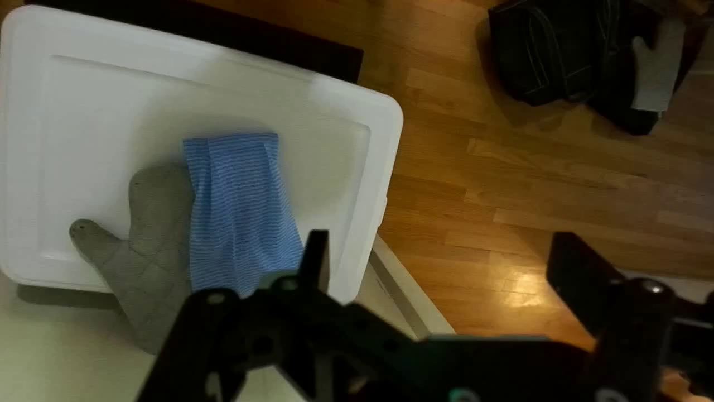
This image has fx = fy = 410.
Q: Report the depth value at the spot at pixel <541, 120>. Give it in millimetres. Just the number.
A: 1280
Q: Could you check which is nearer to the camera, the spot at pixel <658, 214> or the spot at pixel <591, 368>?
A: spot at pixel <591, 368>
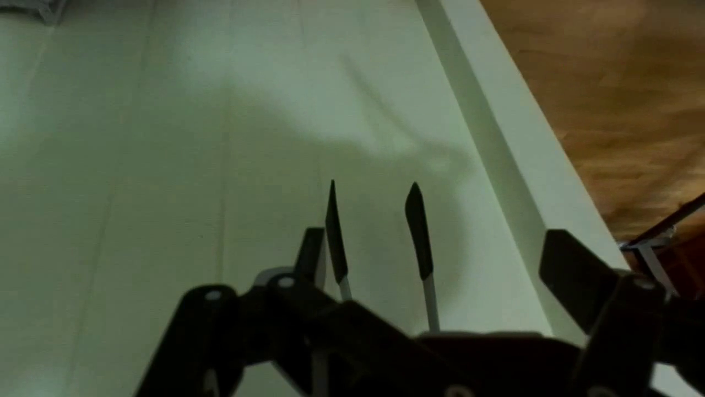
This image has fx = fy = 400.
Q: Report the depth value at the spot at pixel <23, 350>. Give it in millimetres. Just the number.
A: 246
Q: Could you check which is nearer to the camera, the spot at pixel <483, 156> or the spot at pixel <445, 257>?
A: spot at pixel <445, 257>
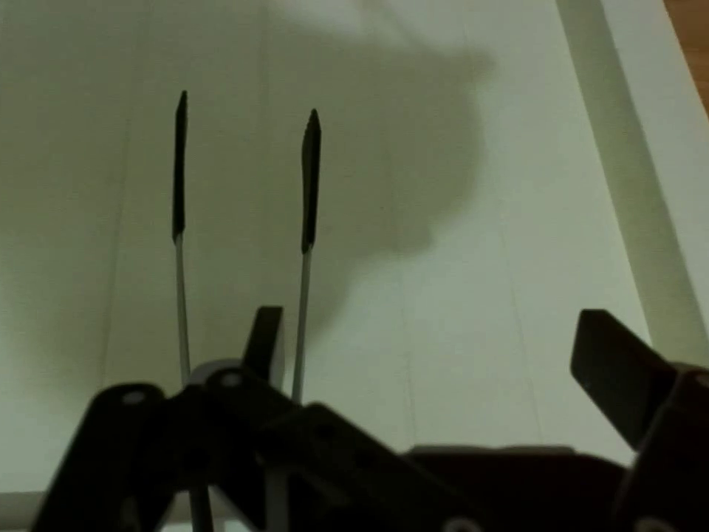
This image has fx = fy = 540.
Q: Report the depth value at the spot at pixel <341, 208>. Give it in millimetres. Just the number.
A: 348
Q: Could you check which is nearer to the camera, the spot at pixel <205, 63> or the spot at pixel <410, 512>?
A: spot at pixel <410, 512>
